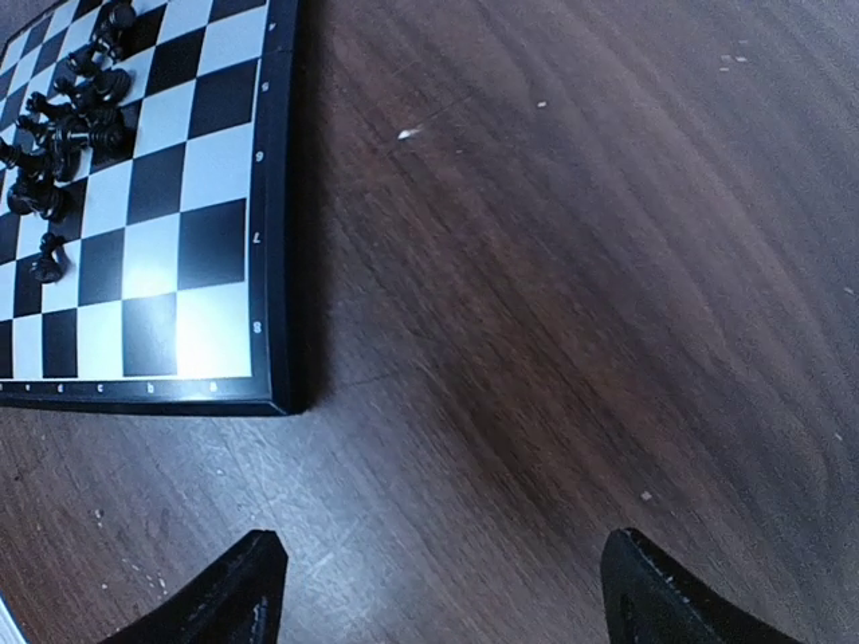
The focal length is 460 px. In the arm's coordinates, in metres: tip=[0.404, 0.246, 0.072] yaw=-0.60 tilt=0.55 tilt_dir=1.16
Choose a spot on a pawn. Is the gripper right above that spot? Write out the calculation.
Pawn: pixel (46, 269)
Spot straight below the gripper: (462, 496)
Error right in the image ≈ -0.189 m
Error up in the image ≈ 0.089 m
Image right, in the arm's axes = (cos(yaw), sin(yaw)) = (cos(-0.60), sin(-0.60)) = (0.825, -0.565)
Image up, in the arm's axes = (-sin(yaw), cos(yaw)) = (0.565, 0.825)
Move = error right × image right + error up × image up = -0.189 × (0.825, -0.565) + 0.089 × (0.565, 0.825) = (-0.106, 0.180) m
Target = tip + move = (0.404, 0.246) + (-0.106, 0.180) = (0.298, 0.426) m
Length of the move = √((-0.106)² + 0.180²) = 0.209 m
Lined up (within 0.02 m)? 0.209 ≥ 0.02, so no
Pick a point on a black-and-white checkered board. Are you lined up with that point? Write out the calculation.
Black-and-white checkered board: pixel (159, 315)
Spot straight below the gripper: (462, 496)
Error right in the image ≈ -0.113 m
Error up in the image ≈ 0.064 m
Image right, in the arm's axes = (cos(yaw), sin(yaw)) = (cos(-0.60), sin(-0.60)) = (0.825, -0.565)
Image up, in the arm's axes = (-sin(yaw), cos(yaw)) = (0.565, 0.825)
Move = error right × image right + error up × image up = -0.113 × (0.825, -0.565) + 0.064 × (0.565, 0.825) = (-0.057, 0.117) m
Target = tip + move = (0.404, 0.246) + (-0.057, 0.117) = (0.347, 0.363) m
Length of the move = √((-0.057)² + 0.117²) = 0.130 m
Lined up (within 0.02 m)? 0.130 ≥ 0.02, so no
